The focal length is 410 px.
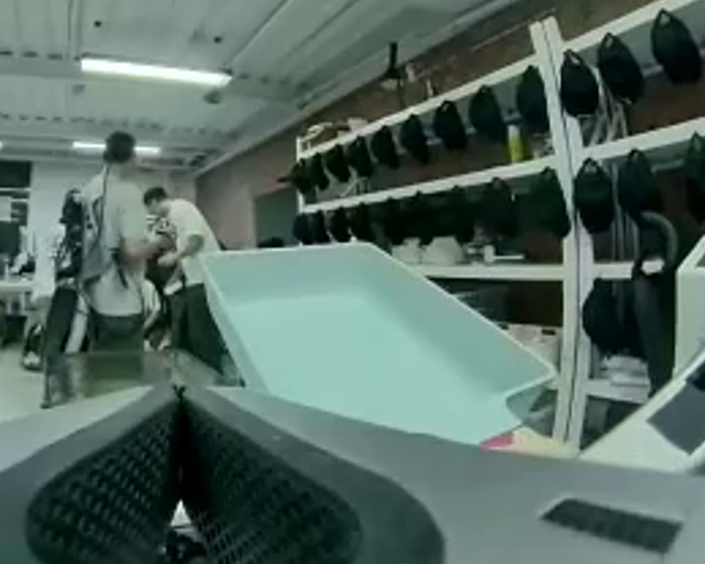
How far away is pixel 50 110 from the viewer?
12.246ft

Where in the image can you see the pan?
(366,325)

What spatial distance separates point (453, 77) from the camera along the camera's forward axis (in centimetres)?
298.4

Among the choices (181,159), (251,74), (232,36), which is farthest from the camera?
(181,159)

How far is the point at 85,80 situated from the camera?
10.156 feet

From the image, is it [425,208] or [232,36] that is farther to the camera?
[232,36]

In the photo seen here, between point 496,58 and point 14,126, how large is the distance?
16.992 ft

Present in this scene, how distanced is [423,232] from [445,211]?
21.3 centimetres

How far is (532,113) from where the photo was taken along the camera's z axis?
1834 millimetres

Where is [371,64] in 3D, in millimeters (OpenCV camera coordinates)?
(292, -1973, 3631)

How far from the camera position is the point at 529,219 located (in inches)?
76.43

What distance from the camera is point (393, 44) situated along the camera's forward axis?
2.649 m

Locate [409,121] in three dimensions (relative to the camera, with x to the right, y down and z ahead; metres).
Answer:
(0.372, -0.904, 2.391)

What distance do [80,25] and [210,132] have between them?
2.477 metres

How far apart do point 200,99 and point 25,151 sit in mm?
2415

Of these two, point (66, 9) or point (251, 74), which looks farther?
point (251, 74)

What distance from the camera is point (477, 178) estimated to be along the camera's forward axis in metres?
2.127

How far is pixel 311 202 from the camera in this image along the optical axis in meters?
3.527
